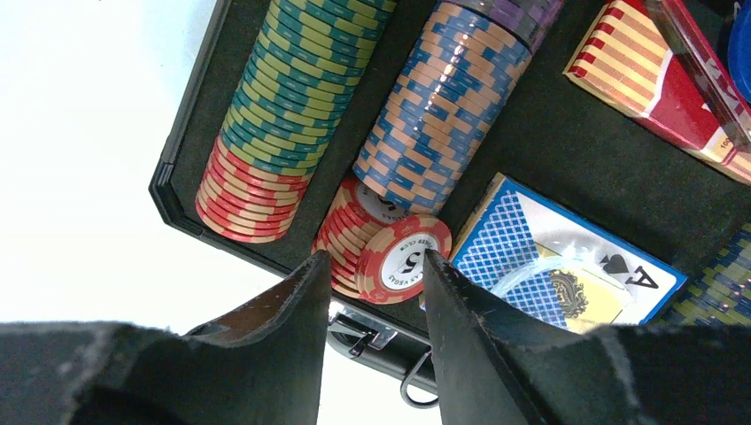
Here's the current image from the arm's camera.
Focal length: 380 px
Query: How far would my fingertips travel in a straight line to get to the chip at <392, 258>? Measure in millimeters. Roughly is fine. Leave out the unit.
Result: 9
